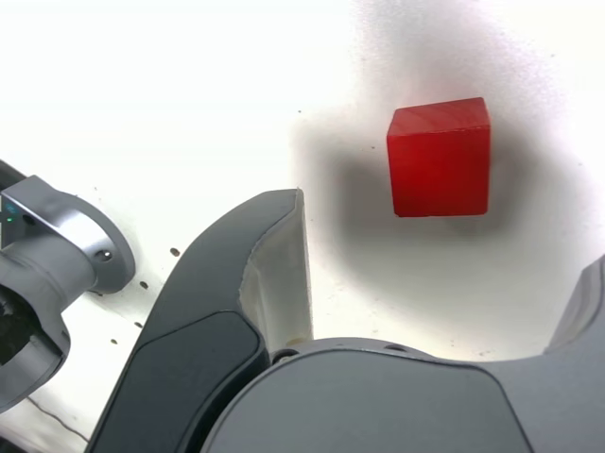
Query: How broad is the red cube at (438, 142)? (in centimetres) A rough figure will do. Tell me briefly.
Result: The red cube at (438, 142): about 4 centimeters.
Query: Work out how far the red cube at (438, 142) is from the camera's viewpoint. (in centimetres) A rough figure will do. Tell me briefly.
Result: About 15 centimeters.
